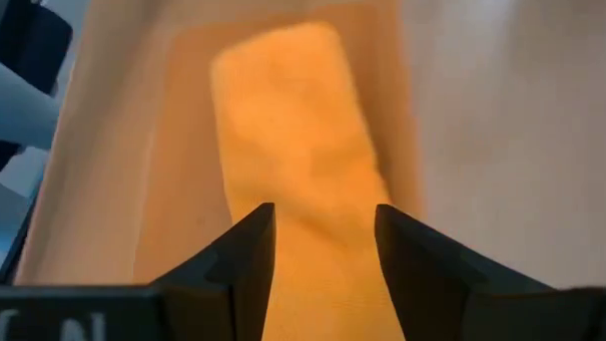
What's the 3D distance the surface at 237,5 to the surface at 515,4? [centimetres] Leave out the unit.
20.2
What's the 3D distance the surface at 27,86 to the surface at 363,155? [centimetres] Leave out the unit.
79.1
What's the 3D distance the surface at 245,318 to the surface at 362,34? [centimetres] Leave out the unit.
21.1
